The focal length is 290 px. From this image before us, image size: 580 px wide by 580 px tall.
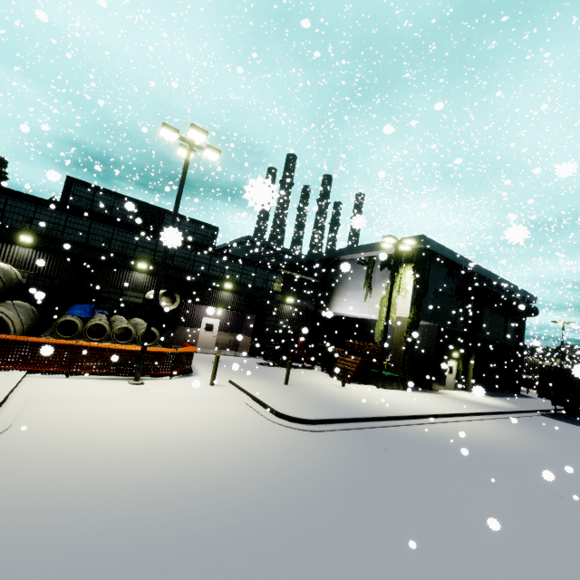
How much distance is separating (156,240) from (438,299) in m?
21.7

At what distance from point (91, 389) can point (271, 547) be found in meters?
8.09

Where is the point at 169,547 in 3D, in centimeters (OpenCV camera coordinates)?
(-164, 353, 397)

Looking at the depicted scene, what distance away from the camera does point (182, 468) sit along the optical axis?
5.96 m

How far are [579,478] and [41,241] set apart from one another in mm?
26377

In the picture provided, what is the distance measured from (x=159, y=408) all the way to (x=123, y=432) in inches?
81.3

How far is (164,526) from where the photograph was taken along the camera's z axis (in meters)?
4.35

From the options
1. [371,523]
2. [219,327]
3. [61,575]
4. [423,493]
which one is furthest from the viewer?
[219,327]

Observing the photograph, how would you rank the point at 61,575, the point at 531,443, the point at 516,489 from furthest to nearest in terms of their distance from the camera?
the point at 531,443 > the point at 516,489 > the point at 61,575

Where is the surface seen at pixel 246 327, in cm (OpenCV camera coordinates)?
(-381, 326, 2511)

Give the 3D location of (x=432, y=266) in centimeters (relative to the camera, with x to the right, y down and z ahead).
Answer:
(1110, -180, 2255)

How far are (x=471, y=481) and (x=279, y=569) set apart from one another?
6492 mm

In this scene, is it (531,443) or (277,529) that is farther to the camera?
(531,443)

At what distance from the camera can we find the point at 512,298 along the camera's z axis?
2662 centimetres

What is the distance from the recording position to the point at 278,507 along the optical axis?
5.25 meters

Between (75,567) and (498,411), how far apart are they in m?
21.6

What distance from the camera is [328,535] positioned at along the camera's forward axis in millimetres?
4781

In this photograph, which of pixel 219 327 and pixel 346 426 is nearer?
pixel 346 426

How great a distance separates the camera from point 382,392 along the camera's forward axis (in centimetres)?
1731

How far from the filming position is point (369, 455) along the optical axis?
8.35m

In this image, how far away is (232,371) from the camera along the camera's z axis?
16656mm

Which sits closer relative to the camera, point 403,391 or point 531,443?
point 531,443

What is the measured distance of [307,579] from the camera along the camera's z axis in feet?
12.7
